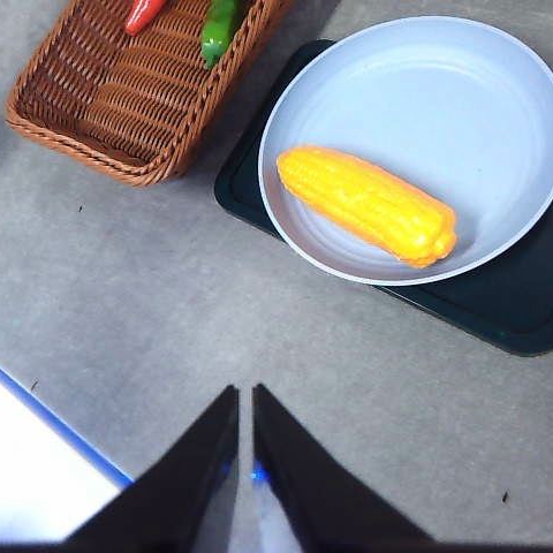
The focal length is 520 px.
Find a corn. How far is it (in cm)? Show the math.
Location: (366, 204)
Opposite edges: (282, 154), (452, 248)
Apparent size = √((452 - 282)² + (248 - 154)²) = 194 px
Physical size ≈ 13.0 cm
Depth = focal length · physical size / apparent size = 520 · 13.0 / 194 = 34.8 cm
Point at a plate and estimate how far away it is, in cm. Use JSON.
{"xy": [464, 104], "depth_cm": 36.4}
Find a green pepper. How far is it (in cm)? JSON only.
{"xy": [220, 25], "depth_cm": 41.8}
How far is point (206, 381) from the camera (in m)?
0.375
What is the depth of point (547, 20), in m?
0.366
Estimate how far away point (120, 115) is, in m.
0.471
